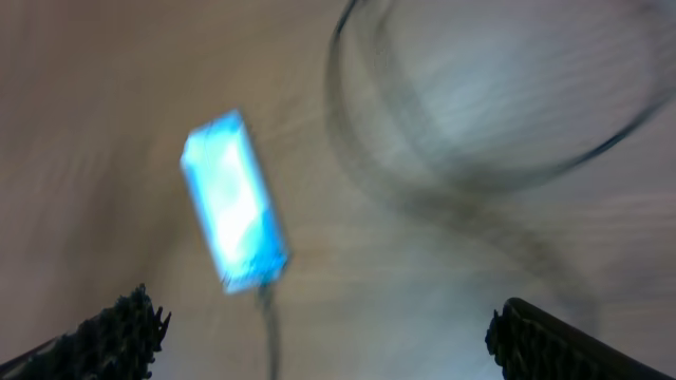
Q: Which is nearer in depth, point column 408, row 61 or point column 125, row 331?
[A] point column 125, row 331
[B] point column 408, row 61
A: [A] point column 125, row 331
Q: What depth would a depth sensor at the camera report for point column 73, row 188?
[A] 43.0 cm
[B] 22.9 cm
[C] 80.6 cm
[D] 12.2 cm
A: [A] 43.0 cm
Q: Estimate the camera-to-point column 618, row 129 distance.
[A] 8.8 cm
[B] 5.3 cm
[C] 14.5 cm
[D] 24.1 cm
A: [D] 24.1 cm
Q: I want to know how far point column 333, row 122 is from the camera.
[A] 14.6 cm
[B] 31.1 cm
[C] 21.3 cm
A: [B] 31.1 cm
